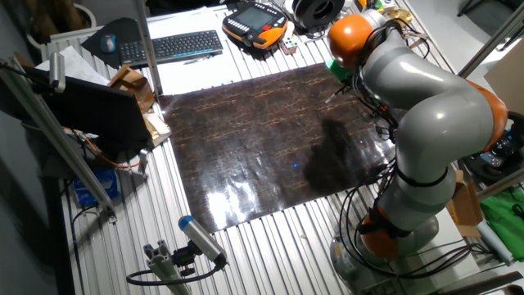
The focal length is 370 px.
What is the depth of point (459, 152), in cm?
71.2
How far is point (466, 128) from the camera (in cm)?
68.9
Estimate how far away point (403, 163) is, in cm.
79.0
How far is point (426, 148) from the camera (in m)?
0.705
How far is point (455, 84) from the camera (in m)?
0.771
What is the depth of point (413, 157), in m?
0.738
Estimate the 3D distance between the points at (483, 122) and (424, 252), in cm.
44.5
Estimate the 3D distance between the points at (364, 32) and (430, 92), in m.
0.259
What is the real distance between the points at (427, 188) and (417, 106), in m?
0.187
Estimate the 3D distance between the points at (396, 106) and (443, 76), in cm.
11.6
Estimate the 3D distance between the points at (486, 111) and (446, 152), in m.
0.106
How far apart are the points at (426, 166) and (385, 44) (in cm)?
32.1
